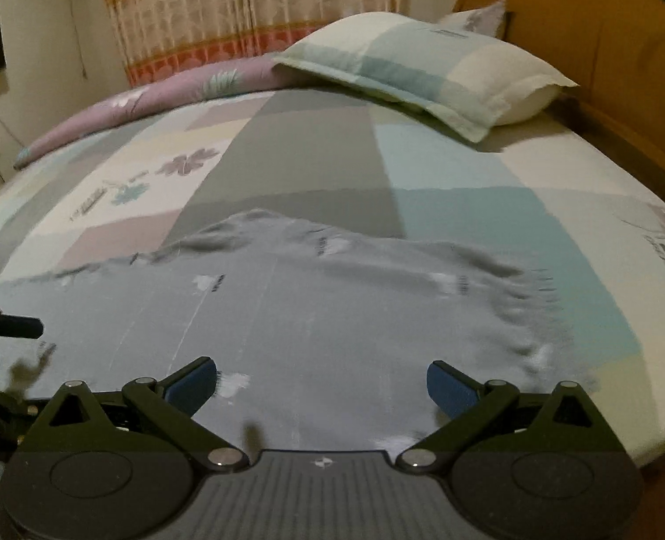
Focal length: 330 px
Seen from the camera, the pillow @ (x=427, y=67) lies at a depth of 19.2 in.
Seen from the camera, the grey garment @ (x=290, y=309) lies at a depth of 8.8 in.
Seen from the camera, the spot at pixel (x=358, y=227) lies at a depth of 11.8 in.
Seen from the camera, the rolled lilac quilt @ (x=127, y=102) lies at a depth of 34.1 in.
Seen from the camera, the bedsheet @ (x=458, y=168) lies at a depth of 15.1 in.
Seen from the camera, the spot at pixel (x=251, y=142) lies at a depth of 20.0 in.
